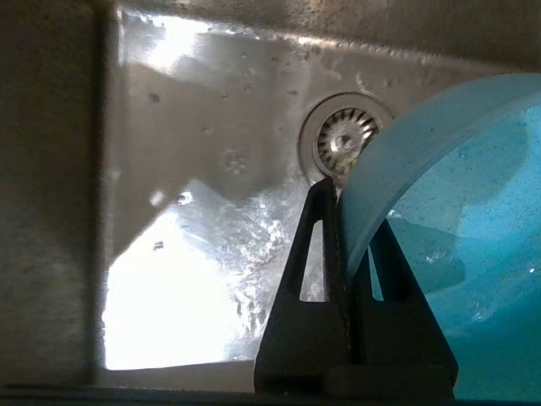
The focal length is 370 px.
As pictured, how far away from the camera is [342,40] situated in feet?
1.187

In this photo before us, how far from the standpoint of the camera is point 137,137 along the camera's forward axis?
340 millimetres

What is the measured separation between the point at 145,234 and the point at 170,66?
154 millimetres

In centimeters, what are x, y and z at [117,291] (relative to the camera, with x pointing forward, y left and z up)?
(34.4, 13.8, -8.0)

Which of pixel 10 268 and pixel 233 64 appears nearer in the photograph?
pixel 10 268

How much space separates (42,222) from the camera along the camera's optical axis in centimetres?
24.6

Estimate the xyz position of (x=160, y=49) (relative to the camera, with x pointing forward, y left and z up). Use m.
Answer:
(0.337, 0.097, 0.136)

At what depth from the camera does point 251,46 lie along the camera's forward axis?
350mm

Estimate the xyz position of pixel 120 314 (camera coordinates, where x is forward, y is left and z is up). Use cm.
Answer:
(34.5, 13.6, -10.2)

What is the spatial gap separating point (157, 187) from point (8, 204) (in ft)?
0.458

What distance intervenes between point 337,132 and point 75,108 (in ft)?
0.747

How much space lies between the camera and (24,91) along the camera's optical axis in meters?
0.221

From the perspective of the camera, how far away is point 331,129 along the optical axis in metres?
0.367

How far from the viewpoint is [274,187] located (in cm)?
36.1

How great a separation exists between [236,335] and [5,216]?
0.737ft

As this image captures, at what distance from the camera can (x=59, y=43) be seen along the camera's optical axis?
0.257 m

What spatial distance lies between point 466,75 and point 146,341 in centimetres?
42.8

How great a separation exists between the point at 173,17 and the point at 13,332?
271mm

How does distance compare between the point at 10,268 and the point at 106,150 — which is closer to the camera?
the point at 10,268

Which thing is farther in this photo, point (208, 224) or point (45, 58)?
point (208, 224)

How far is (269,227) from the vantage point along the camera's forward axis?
0.362 metres
